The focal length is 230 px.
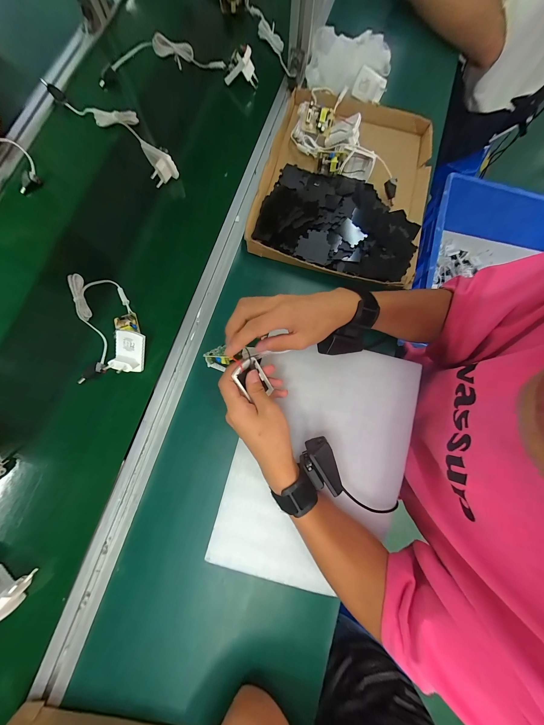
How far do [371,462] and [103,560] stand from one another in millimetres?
391

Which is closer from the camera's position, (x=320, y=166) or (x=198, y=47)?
(x=320, y=166)

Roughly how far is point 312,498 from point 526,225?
118.7 centimetres

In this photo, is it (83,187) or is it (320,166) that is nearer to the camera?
(320,166)

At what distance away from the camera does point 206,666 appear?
0.958ft

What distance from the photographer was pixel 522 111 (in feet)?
2.368

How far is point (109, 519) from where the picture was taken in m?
0.313

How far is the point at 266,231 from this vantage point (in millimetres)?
383

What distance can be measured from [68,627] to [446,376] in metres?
0.593

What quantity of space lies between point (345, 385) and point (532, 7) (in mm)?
885

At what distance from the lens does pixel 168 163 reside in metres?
0.397

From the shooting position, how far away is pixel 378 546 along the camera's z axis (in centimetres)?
28.8

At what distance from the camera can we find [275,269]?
0.401 metres

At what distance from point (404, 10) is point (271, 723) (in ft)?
4.221

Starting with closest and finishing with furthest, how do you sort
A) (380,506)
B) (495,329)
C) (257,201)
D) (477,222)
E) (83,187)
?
(495,329)
(380,506)
(257,201)
(83,187)
(477,222)

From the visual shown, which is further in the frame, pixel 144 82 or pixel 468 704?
pixel 144 82

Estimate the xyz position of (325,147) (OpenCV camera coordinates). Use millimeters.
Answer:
(98, -395, 423)

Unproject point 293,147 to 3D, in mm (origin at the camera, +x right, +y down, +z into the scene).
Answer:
(40, -392, 418)

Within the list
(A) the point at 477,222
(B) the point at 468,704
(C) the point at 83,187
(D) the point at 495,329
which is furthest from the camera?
(A) the point at 477,222

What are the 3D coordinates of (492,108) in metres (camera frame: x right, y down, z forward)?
(0.635, -0.731, 0.662)

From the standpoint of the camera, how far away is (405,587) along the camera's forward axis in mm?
249

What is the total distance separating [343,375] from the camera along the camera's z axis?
1.172 ft

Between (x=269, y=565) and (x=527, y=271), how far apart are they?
46.8 cm
